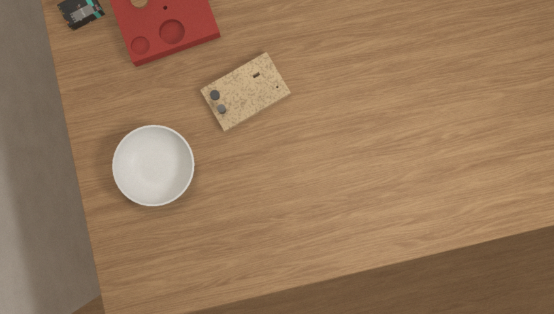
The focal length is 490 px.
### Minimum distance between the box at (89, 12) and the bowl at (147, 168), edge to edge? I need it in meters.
0.207 m.

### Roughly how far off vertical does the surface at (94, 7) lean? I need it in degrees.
89°.

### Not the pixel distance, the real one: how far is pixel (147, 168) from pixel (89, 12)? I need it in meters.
0.275 m.

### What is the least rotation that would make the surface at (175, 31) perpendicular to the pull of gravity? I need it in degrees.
0°.

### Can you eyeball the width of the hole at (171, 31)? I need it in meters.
0.043 m.

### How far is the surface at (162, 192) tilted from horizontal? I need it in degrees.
36°.

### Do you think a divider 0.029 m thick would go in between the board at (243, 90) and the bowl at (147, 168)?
Yes.

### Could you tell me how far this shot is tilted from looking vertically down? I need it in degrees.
4°.

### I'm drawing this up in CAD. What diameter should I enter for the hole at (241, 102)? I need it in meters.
0.012 m.

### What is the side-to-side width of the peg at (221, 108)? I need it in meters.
0.013 m.

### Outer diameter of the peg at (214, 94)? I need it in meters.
0.016 m.

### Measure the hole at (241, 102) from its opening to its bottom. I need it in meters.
0.004 m.

